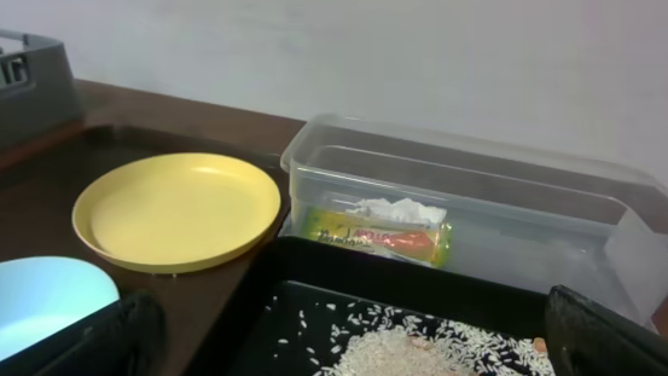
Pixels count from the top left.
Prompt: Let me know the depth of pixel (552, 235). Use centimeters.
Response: 29.5 centimeters

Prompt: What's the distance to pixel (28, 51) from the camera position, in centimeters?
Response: 48.4 centimeters

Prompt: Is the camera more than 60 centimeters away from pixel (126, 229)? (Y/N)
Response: N

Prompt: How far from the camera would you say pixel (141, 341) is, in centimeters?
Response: 9.3 centimeters

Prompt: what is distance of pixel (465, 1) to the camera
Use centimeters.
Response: 50.0 centimeters

